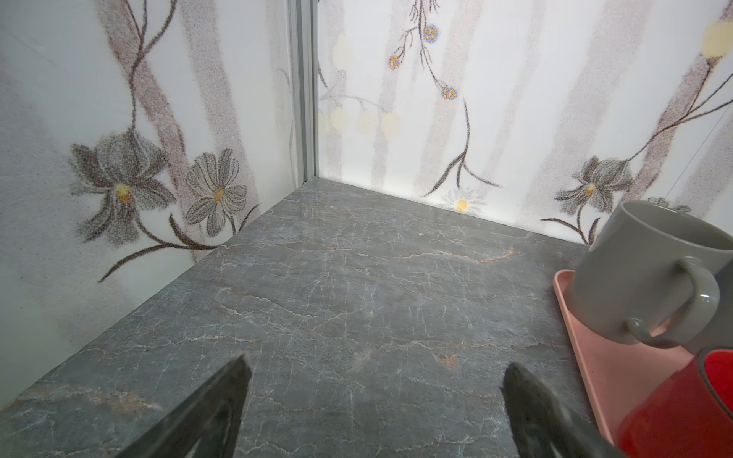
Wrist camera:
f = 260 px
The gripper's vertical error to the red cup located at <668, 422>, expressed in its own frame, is 7.5 cm down.
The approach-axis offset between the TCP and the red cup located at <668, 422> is 2.1 cm.
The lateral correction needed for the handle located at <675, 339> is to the right.
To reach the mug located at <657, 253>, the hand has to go right.
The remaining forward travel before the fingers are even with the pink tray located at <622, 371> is 8.8 cm.
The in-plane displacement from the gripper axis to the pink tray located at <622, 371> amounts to 22.6 cm to the right and 12.6 cm down.
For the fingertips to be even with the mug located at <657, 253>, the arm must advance 11.5 cm.
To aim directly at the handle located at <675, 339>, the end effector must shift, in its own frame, down.
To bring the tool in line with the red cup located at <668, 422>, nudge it right.
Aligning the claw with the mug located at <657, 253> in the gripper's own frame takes 23.6 cm to the right and 2.6 cm down.
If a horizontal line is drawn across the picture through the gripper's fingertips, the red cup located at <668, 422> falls below it.
